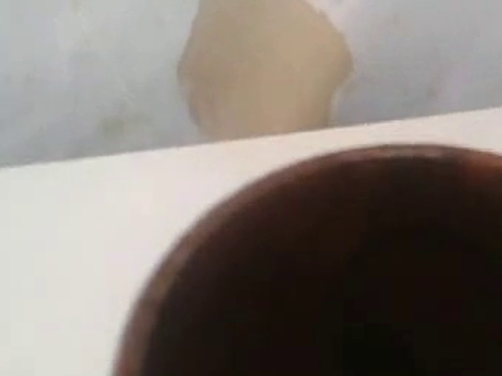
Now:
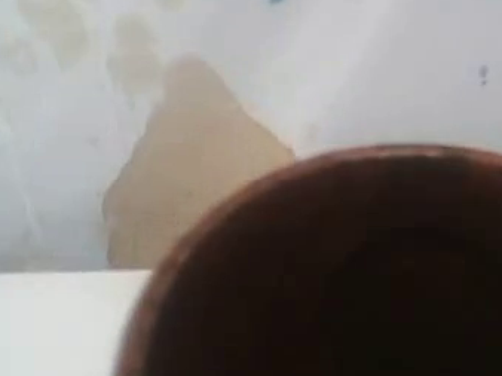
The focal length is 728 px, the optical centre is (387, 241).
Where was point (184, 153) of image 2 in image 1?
[235, 25]
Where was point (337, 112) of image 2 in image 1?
out of view
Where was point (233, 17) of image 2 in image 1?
out of view
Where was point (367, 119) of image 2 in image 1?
out of view
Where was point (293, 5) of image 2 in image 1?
out of view
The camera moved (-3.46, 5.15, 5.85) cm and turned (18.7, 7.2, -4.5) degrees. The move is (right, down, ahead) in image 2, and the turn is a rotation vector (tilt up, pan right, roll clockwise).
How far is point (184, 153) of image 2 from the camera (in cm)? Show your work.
Match in image 1: (235, 25)
Lens distortion: small
With the camera's turn undone = (235, 25) rotated by (-18.7, -7.2, 4.5) degrees = (153, 251)
Disparity in y = 251 − 153 = 98 px
Pixels from centre = 251 − 241 = 10 px
Depth = (focal length × move down − pixels from centre × move ahead) ÷ disparity = (728 × 5.15 − 10 × 5.85) ÷ 98 = (3749.2 − 58.5) ÷ 98 = 3690.7 ÷ 98 = 37.7 cm
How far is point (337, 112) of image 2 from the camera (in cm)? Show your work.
Match in image 1: out of view, so can't triangulate
Depth ≈ 37.0 cm
